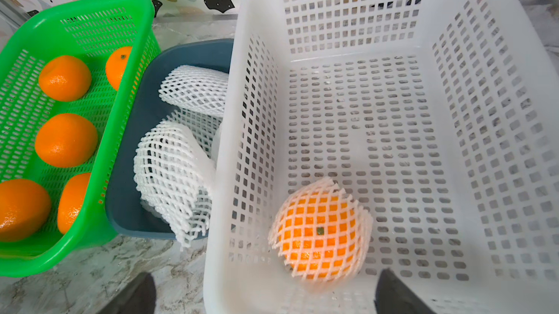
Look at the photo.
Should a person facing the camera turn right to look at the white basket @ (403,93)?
no
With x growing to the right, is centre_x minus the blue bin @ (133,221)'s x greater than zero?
yes
